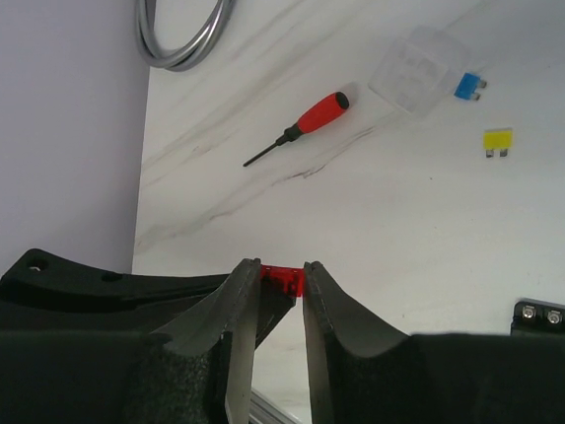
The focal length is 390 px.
> If I'm looking through this camera, how far away is point column 221, row 109? Report lengths in cm.
52.5
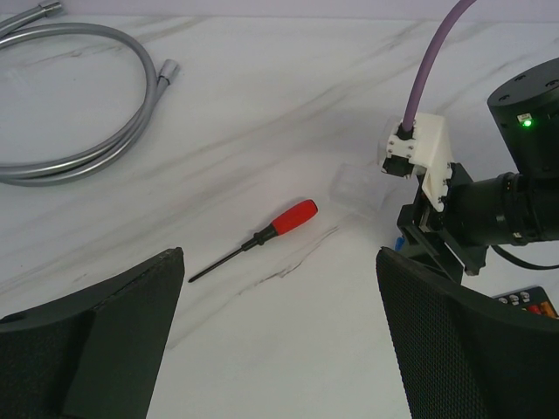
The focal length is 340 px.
> If I'm looking through this camera, how far away is point column 191, row 305? Report lengths in cm.
36.1
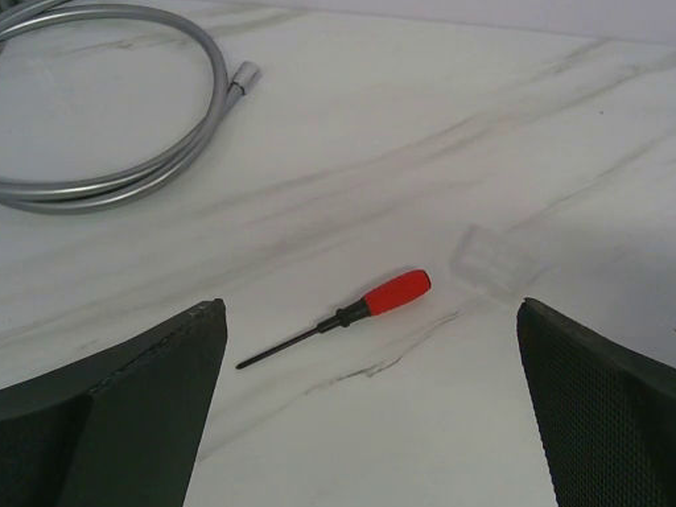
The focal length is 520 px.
> If I'm looking through this camera, how far away is point column 288, row 317? Report lengths in cm.
42.1
